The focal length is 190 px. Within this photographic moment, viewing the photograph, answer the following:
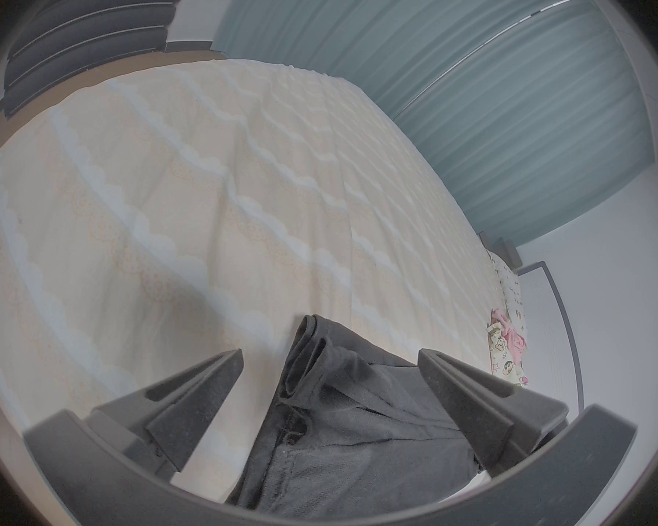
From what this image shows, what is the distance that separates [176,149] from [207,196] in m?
0.061

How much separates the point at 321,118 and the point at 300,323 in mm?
365

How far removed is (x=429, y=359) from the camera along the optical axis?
0.268 ft

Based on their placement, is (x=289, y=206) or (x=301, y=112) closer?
(x=289, y=206)

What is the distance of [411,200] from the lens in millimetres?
409

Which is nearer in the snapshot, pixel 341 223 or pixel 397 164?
pixel 341 223

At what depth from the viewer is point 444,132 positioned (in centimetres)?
107.2

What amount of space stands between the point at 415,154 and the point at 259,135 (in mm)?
893

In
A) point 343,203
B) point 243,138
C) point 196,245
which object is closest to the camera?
point 196,245

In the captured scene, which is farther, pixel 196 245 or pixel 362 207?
pixel 362 207

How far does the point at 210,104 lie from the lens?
15.8 centimetres

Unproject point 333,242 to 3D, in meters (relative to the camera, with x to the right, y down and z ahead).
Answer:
(0.005, -0.020, 0.191)

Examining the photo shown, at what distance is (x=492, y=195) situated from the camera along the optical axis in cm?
125.9

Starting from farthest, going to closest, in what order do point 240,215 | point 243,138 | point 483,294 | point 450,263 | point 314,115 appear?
point 483,294 → point 450,263 → point 314,115 → point 243,138 → point 240,215

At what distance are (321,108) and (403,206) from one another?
270mm

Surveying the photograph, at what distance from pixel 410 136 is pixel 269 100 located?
1342 millimetres

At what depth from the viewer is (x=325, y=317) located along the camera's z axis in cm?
15.1

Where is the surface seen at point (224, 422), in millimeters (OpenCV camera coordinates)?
(-60, 92, 81)

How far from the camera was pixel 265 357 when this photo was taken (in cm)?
11.4

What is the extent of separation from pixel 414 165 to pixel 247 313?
784 millimetres

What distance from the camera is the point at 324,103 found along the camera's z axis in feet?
1.176

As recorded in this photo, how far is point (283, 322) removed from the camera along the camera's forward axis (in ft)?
0.429

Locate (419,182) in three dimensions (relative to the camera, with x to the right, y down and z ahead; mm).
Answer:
(298, -265, 562)
